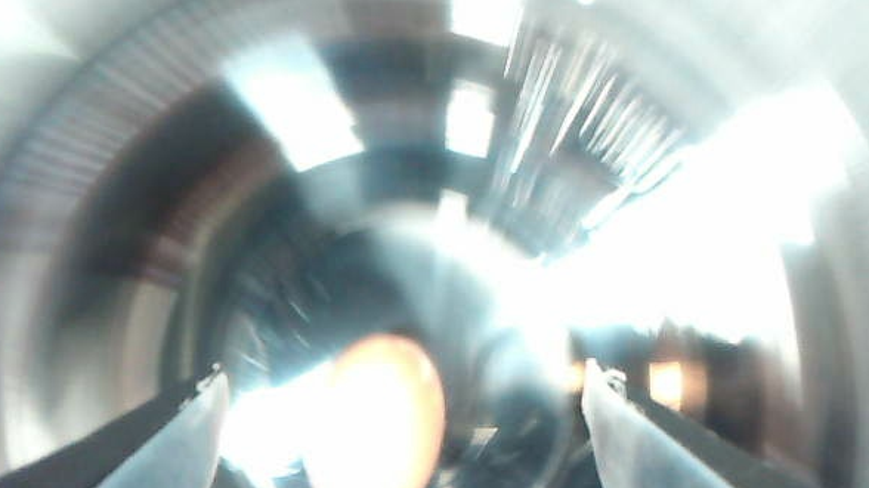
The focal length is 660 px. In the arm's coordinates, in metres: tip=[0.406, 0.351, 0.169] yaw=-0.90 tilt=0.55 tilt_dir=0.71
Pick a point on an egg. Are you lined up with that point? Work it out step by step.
Egg: pixel (376, 426)
Spot straight below the gripper: (420, 380)
Gap right in the image ~ -0.018 m
Gap up in the image ~ -0.018 m
Image right, in the arm's axes = (cos(yaw), sin(yaw)) = (cos(-0.90), sin(-0.90)) = (0.622, -0.783)
Image up, in the arm's axes = (-sin(yaw), cos(yaw)) = (0.783, 0.622)
Move = gap right * image right + gap up * image up = -0.018 * (0.622, -0.783) + (-0.018) * (0.783, 0.622) = (-0.025, 0.003) m
Goal = tip + move = (0.406, 0.351) + (-0.025, 0.003) = (0.381, 0.354) m
Distance to move = sqrt((-0.025)**2 + 0.003**2) = 0.025 m
Lined up (within 0.02 m)? 0.025 >= 0.02, so no
